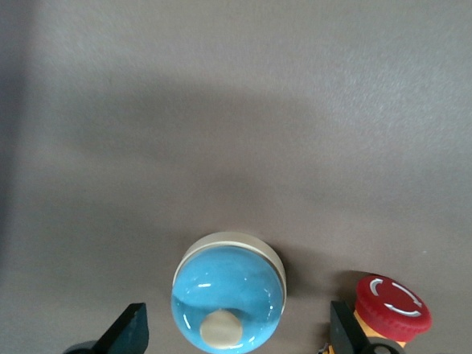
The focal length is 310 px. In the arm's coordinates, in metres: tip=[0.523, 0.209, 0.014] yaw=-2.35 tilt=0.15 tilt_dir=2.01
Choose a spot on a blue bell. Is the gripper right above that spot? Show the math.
Blue bell: at (229, 294)
Where the gripper would land: (238, 307)
Gap right in the image ≈ -0.003 m
Gap up in the image ≈ 0.016 m
Image right, in the arm's axes = (cos(yaw), sin(yaw)) = (cos(-2.35), sin(-2.35)) = (-0.703, -0.711)
Image up, in the arm's axes = (-sin(yaw), cos(yaw)) = (0.711, -0.703)
Move = gap right · image right + gap up · image up = -0.003 · (-0.703, -0.711) + 0.016 · (0.711, -0.703) = (0.013, -0.009) m
Target = tip + move = (0.523, 0.209) + (0.013, -0.009) = (0.536, 0.200) m
Length of the move = √(0.013² + (-0.009)²) = 0.016 m
Lined up (within 0.02 m)? 0.016 < 0.02, so yes
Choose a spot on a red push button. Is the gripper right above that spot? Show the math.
Red push button: at (393, 305)
Where the gripper would land: (238, 307)
Gap right in the image ≈ 0.077 m
Gap up in the image ≈ 0.006 m
Image right, in the arm's axes = (cos(yaw), sin(yaw)) = (cos(-2.35), sin(-2.35)) = (-0.703, -0.711)
Image up, in the arm's axes = (-sin(yaw), cos(yaw)) = (0.711, -0.703)
Move = gap right · image right + gap up · image up = 0.077 · (-0.703, -0.711) + 0.006 · (0.711, -0.703) = (-0.050, -0.059) m
Target = tip + move = (0.523, 0.209) + (-0.050, -0.059) = (0.473, 0.150) m
Length of the move = √((-0.050)² + (-0.059)²) = 0.077 m
Lined up (within 0.02 m)? 0.077 ≥ 0.02, so no
